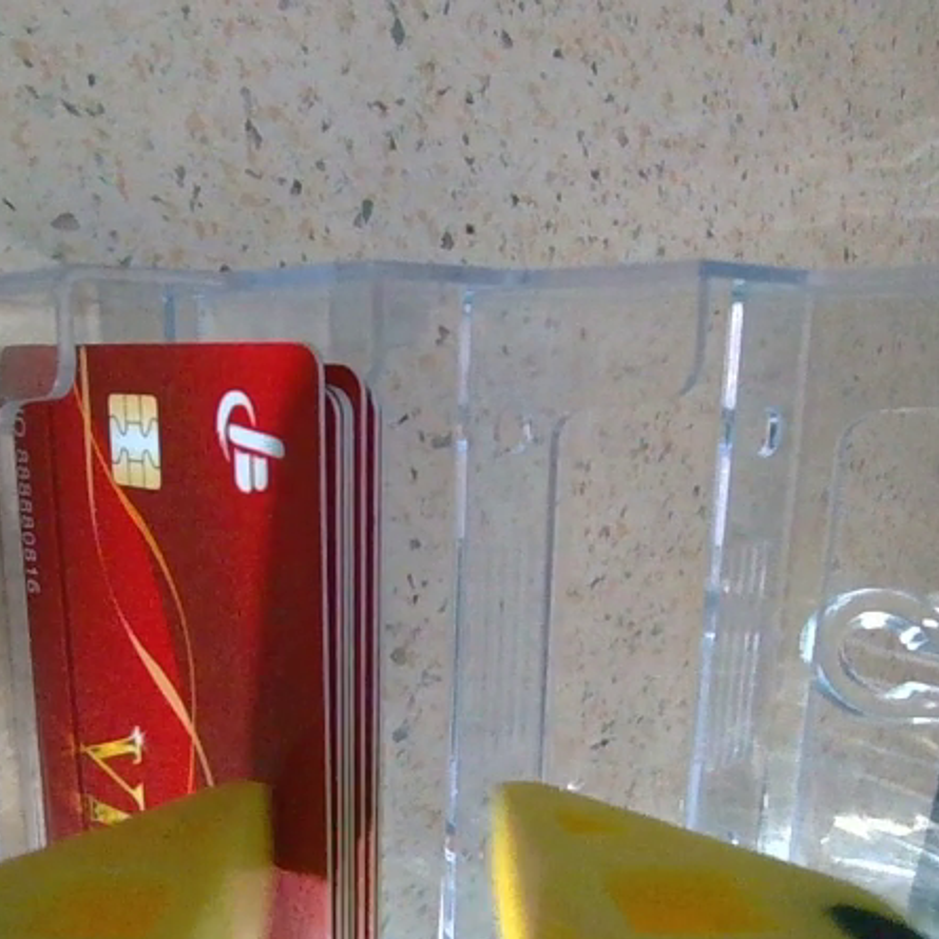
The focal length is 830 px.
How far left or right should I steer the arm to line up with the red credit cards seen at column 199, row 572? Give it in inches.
left 0.8 in
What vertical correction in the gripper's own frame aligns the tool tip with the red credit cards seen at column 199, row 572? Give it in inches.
up 1.0 in
